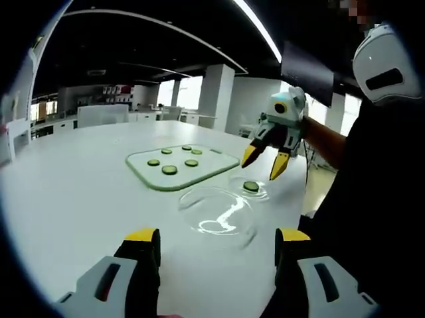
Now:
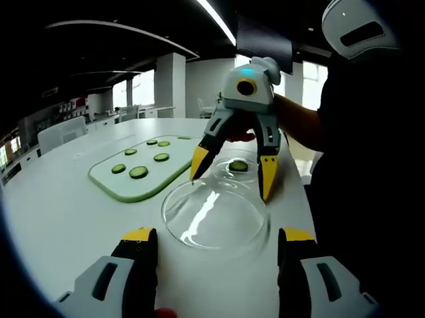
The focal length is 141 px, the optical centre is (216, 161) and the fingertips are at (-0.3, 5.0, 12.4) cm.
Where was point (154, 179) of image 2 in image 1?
[182, 178]
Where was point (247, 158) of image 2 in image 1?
[261, 182]
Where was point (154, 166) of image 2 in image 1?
[183, 168]
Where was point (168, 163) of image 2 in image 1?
[196, 169]
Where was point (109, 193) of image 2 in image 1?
[142, 179]
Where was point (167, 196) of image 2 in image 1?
[185, 193]
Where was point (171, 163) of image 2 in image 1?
[198, 170]
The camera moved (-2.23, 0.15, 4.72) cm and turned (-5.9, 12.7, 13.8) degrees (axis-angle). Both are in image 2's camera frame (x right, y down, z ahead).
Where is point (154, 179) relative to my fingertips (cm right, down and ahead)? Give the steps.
In image 1: (182, 178)
Lens distortion: small
Corrected for the turn = (182, 178) rotated by (5.9, -12.7, -13.8) degrees = (151, 176)
Disparity in x = 151 - 154 = -3 px, too small to triangulate
Depth ≈ 19.5 cm
Right of the camera ≈ -9.3 cm
Down from the camera ≈ 2.7 cm
Offset = (right, down, depth) - fingertips = (-9.3, 2.7, 19.5) - (-0.3, 5.0, 12.4) = (-9.0, -2.3, 7.1) cm
If I closed now, would that point be between the fingertips? no
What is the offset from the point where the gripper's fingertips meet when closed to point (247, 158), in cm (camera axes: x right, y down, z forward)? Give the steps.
In image 1: (261, 182)
Lens distortion: too large to triangulate
Depth ≈ 28.7 cm
Right of the camera = (x - centre x) × depth / focal length = (247 - 216) × 28.7 / 141 = 6.3 cm
Down from the camera = (y - centre y) × depth / focal length = (158 - 161) × 28.7 / 141 = -0.6 cm
Offset = (right, down, depth) - fingertips = (6.3, -0.6, 28.7) - (-0.3, 5.0, 12.4) = (6.6, -5.6, 16.3) cm
If I closed now, would that point be between the fingertips? no
